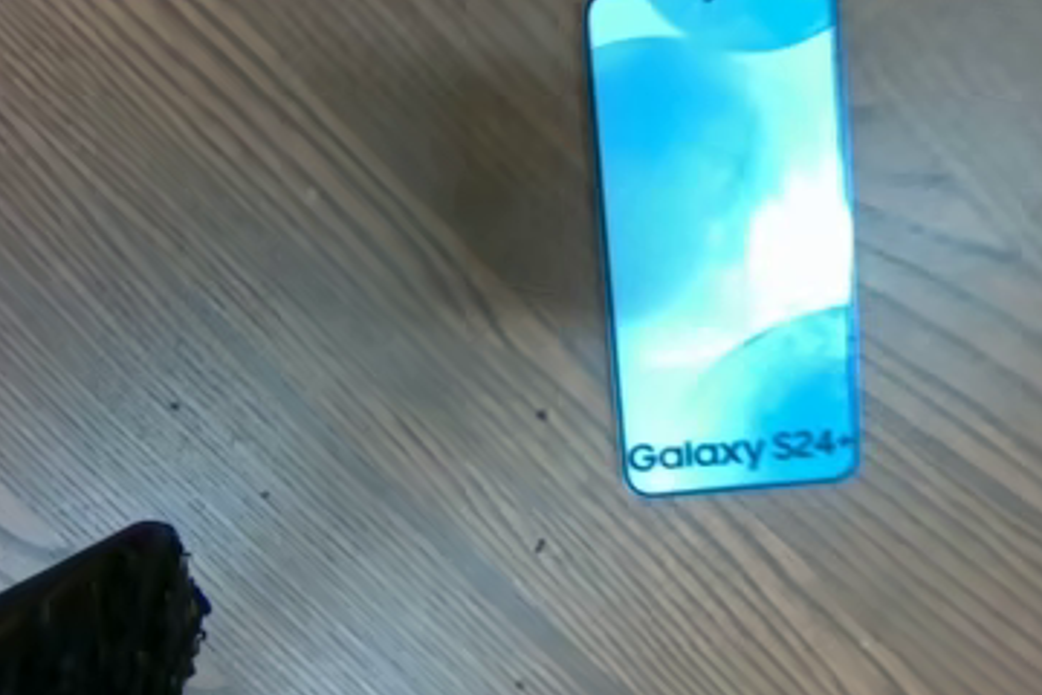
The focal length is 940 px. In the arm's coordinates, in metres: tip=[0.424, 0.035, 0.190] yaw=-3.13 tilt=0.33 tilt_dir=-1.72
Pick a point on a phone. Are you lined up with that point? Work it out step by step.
Phone: pixel (713, 47)
Going straight down, the gripper lands at: (617, 272)
Error right in the image: about 0.028 m
Error up in the image: about 0.068 m
Image right, in the arm's axes = (cos(yaw), sin(yaw)) = (cos(-3.13), sin(-3.13)) = (-1.000, -0.012)
Image up, in the arm's axes = (-sin(yaw), cos(yaw)) = (0.012, -1.000)
Move = error right * image right + error up * image up = 0.028 * (-1.000, -0.012) + 0.068 * (0.012, -1.000) = (-0.027, -0.068) m
Goal = tip + move = (0.424, 0.035) + (-0.027, -0.068) = (0.397, -0.033) m
Distance to move = sqrt((-0.027)^2 + (-0.068)^2) = 0.073 m
Lined up (within 0.02 m)? 0.073 >= 0.02, so no
